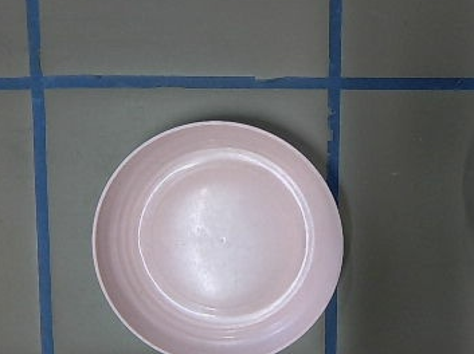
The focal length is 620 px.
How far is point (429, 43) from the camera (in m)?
0.51
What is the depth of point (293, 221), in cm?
52.5
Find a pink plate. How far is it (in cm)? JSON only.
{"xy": [220, 239], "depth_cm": 52.7}
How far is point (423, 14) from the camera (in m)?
0.51
